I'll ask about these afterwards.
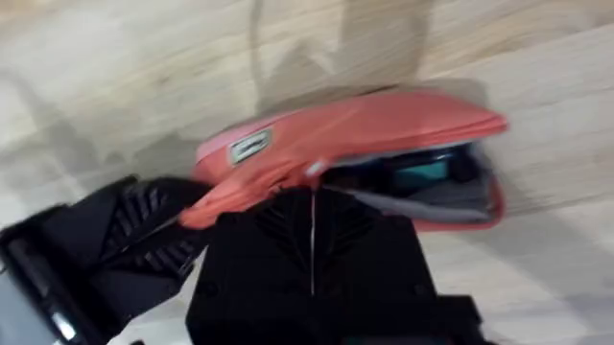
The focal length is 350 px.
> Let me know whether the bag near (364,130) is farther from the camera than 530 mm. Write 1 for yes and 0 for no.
0
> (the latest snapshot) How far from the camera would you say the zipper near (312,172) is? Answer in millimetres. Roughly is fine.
about 219 mm
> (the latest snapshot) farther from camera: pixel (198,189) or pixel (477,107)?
pixel (198,189)
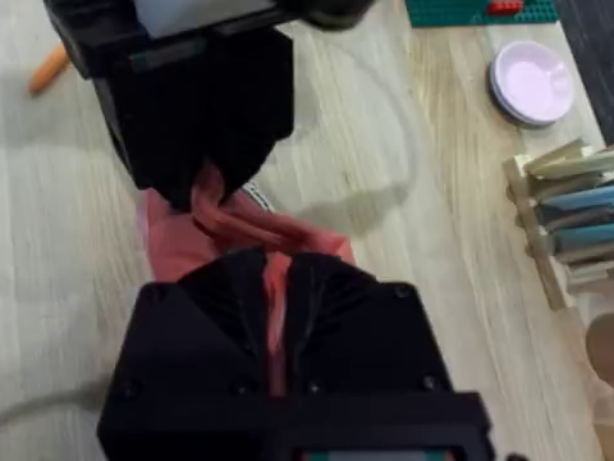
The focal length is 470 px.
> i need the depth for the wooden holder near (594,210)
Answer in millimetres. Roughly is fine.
about 346 mm
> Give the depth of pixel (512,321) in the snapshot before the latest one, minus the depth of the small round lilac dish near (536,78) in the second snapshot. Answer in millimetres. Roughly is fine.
-97 mm
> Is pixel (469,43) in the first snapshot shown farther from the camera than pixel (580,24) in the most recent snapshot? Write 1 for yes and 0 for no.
0
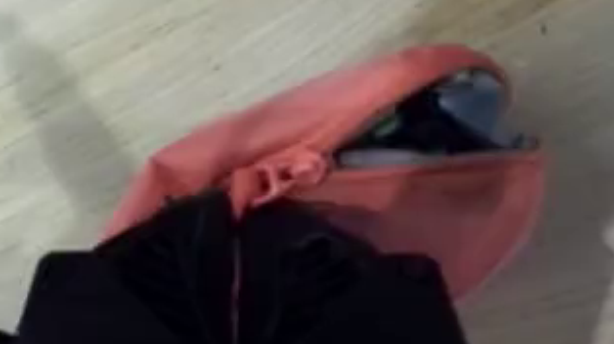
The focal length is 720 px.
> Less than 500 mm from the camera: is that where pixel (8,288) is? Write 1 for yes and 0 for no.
1
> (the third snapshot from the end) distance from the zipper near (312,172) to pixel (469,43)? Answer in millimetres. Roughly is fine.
about 149 mm
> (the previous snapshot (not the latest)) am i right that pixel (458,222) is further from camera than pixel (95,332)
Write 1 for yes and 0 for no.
1
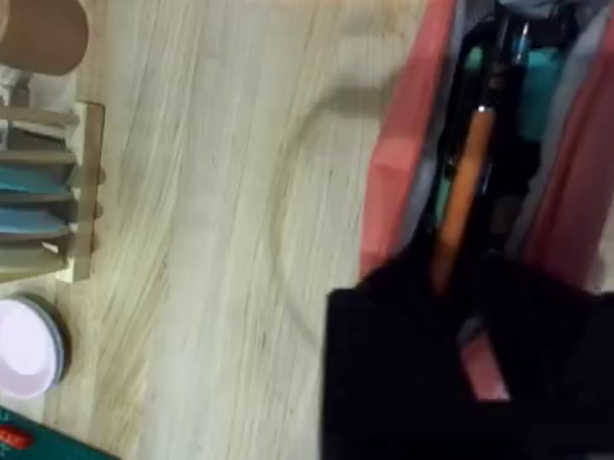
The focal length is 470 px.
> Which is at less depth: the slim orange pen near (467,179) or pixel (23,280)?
the slim orange pen near (467,179)
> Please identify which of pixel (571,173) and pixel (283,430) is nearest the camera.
pixel (571,173)
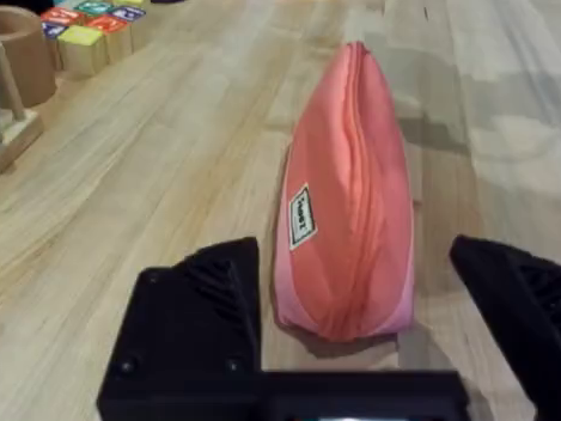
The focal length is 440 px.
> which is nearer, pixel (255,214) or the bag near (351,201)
the bag near (351,201)
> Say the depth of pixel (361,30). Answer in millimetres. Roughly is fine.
about 549 mm
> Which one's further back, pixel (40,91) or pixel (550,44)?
pixel (550,44)
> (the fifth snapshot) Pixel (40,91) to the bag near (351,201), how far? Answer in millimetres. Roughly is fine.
about 284 mm
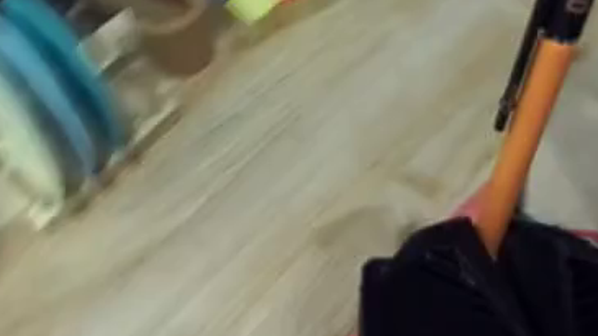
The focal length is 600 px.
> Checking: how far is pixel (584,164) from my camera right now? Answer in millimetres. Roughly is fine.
about 445 mm
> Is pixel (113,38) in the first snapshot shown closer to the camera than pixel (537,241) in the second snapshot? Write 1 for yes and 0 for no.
1
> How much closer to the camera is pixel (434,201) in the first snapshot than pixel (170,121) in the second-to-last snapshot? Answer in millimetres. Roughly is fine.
124 mm
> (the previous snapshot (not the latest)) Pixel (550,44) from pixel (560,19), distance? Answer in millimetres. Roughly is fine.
about 119 mm
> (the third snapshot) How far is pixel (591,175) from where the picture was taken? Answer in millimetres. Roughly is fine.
about 255 mm
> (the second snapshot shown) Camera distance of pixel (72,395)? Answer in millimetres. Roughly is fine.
about 278 mm
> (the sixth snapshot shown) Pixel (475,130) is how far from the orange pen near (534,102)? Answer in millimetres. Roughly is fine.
about 296 mm
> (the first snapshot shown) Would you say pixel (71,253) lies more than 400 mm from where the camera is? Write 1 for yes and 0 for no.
0
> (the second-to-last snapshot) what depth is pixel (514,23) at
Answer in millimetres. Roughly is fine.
about 647 mm
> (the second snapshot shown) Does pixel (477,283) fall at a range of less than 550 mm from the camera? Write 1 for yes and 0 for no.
1
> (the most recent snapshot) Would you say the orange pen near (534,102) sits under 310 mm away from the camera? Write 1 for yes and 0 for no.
1
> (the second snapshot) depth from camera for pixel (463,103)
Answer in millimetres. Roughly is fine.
about 417 mm
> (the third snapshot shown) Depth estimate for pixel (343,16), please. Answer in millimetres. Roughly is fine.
about 275 mm
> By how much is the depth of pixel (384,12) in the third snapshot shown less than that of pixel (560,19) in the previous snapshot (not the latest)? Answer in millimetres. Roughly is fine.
418 mm
